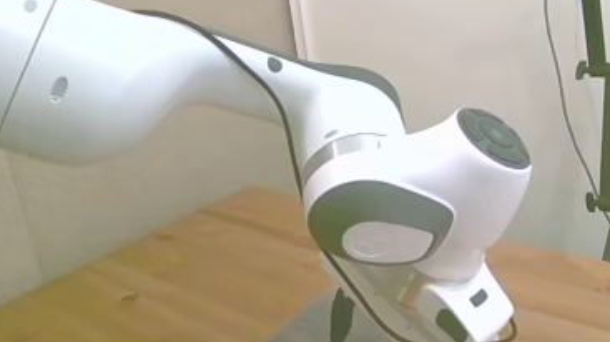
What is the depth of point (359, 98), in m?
0.544
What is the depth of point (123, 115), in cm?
39.5
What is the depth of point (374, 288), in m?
0.631
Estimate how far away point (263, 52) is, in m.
0.537
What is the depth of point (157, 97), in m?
0.415
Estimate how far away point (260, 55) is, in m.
0.528
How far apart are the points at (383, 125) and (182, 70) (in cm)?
16.5
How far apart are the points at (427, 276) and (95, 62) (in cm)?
31.9
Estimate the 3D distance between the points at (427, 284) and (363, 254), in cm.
8.9
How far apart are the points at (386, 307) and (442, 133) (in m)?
0.218
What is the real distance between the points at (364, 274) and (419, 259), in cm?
14.2
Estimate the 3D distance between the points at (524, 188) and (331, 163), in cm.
15.2
